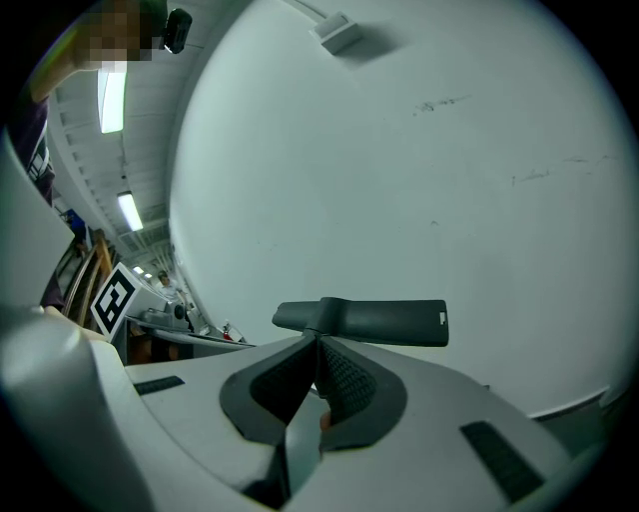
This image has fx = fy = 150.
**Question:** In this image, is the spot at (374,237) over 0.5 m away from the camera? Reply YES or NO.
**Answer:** NO

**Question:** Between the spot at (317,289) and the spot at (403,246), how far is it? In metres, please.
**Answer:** Somewhere around 0.260 m.

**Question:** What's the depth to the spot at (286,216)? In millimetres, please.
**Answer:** 399 mm from the camera.

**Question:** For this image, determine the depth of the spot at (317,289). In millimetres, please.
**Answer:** Approximately 426 mm.

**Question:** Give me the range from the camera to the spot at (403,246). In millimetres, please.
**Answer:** 259 mm or so.

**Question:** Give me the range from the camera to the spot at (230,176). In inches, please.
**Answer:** 19.2 in or so.

